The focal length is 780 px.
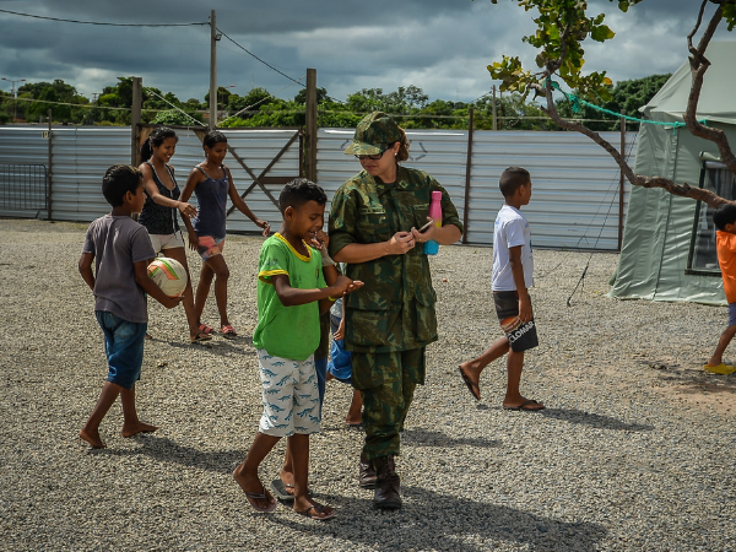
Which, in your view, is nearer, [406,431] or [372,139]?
[372,139]

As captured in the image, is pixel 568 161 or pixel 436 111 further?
pixel 436 111

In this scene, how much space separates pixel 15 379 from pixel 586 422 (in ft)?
13.3

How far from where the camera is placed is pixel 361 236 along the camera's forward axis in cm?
362

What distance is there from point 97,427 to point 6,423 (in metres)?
0.77

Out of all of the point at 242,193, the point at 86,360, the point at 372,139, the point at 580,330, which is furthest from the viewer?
the point at 242,193

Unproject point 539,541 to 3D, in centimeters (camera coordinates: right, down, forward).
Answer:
(73, 114, 334)

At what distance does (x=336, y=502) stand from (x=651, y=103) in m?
7.83

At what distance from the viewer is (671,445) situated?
4590 millimetres

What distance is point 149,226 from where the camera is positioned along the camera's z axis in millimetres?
6736

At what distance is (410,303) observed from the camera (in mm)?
3636

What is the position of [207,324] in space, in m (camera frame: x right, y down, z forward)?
(-1.61, 0.49, 7.95)

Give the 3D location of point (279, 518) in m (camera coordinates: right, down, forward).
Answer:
(-0.40, 1.09, 3.56)

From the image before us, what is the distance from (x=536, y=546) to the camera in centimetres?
329

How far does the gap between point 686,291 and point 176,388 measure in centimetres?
683

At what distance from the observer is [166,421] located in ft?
16.2

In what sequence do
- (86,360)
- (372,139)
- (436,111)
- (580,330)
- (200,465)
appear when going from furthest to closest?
(436,111)
(580,330)
(86,360)
(200,465)
(372,139)

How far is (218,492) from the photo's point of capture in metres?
3.83

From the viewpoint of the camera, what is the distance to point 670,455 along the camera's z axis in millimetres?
4413

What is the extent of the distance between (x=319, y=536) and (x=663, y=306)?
739cm

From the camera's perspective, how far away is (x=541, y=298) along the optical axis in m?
9.94

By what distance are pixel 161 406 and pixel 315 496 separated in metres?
1.84

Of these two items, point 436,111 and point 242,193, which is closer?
point 242,193
